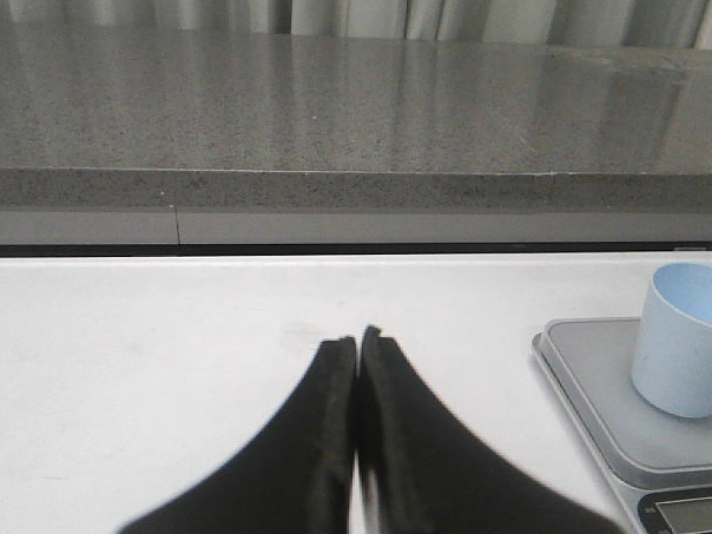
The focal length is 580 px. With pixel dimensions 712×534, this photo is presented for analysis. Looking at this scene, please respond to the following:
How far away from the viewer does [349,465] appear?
0.090 m

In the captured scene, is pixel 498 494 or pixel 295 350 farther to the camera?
pixel 295 350

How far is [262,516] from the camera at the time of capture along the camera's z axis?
0.063 m

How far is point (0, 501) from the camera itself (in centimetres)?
35.1

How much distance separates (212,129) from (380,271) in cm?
24.3

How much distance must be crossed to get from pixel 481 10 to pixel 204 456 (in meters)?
1.028

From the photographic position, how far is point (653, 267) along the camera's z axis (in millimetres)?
620

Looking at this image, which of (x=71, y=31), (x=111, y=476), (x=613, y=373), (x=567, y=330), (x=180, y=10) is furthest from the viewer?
(x=180, y=10)

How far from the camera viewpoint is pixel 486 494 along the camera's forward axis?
0.067 meters

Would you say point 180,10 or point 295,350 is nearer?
point 295,350

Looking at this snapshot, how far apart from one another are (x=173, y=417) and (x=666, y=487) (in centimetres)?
32.1

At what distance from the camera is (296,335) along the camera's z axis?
0.494m

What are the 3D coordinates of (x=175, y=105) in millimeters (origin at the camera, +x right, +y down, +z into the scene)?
(-218, -194, 692)

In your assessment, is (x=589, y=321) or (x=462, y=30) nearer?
(x=589, y=321)

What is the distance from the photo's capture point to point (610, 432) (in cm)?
37.7

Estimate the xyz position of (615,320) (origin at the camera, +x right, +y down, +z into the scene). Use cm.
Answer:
(21.1, 4.3, 47.5)

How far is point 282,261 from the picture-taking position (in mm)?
590

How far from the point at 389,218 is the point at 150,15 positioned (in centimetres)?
74.8

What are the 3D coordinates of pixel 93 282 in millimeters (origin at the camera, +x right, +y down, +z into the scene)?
(-243, 14, 540)

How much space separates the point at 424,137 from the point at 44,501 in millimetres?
484

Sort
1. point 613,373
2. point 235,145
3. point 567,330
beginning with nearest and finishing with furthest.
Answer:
point 613,373 < point 567,330 < point 235,145

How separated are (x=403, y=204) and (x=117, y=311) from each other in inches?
11.13

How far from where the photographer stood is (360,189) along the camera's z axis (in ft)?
1.845
